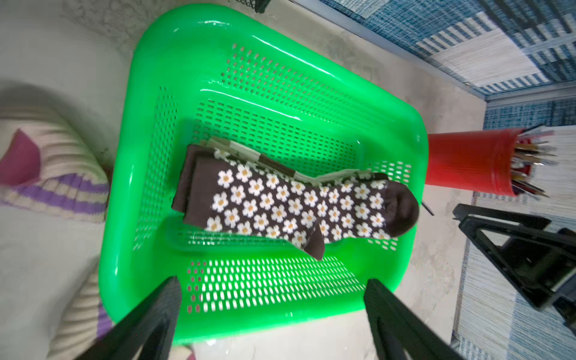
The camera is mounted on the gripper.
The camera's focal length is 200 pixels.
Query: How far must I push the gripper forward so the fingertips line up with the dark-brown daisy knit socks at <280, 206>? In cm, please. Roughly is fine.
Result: roughly 15cm
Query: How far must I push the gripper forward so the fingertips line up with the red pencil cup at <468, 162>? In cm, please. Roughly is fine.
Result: roughly 26cm
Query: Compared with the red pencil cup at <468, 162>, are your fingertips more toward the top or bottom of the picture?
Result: bottom
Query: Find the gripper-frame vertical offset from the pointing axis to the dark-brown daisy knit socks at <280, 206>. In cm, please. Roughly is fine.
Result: 6cm down
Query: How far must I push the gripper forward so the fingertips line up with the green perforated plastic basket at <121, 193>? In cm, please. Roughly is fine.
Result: roughly 5cm
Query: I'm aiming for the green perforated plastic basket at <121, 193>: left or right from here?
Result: left
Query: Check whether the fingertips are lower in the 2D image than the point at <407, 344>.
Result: no
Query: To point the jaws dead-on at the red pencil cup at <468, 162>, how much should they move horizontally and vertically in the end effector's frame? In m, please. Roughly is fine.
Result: 0.33m right and 0.05m down
